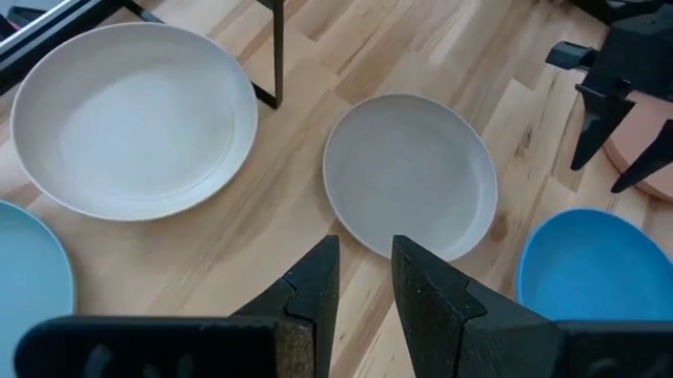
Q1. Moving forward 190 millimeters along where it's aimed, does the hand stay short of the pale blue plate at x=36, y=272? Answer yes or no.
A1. no

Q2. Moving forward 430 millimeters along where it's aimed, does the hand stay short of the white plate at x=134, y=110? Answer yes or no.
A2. no

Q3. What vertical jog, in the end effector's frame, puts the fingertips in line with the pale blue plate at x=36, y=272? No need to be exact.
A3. down by 10 centimeters

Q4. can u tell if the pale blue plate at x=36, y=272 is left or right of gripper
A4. left

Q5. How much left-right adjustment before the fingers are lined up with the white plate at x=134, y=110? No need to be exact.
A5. left by 21 centimeters

